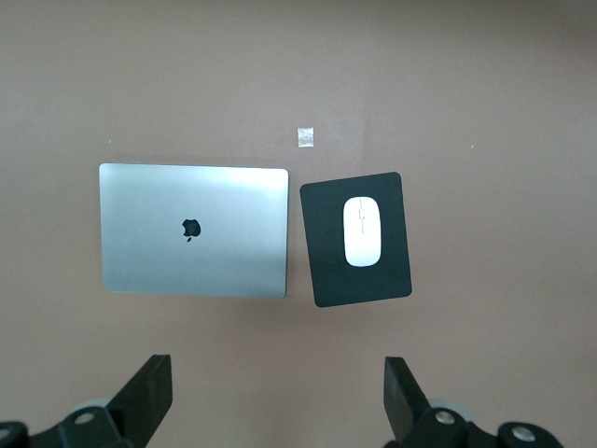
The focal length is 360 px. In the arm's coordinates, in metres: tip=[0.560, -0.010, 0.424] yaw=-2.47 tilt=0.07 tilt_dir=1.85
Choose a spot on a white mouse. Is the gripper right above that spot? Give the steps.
White mouse: pixel (361, 210)
Spot straight below the gripper: (302, 226)
Gap right in the image ≈ 0.096 m
Gap up in the image ≈ 0.025 m
Image right, in the arm's axes = (cos(yaw), sin(yaw)) = (cos(-2.47), sin(-2.47)) = (-0.783, -0.622)
Image up, in the arm's axes = (-sin(yaw), cos(yaw)) = (0.622, -0.783)
Move = gap right * image right + gap up * image up = 0.096 * (-0.783, -0.622) + 0.025 * (0.622, -0.783) = (-0.060, -0.079) m
New position = tip + move = (0.560, -0.010) + (-0.060, -0.079) = (0.500, -0.089) m
Length of the move = sqrt((-0.060)^2 + (-0.079)^2) = 0.099 m
Lined up (within 0.02 m)? 0.099 >= 0.02, so no
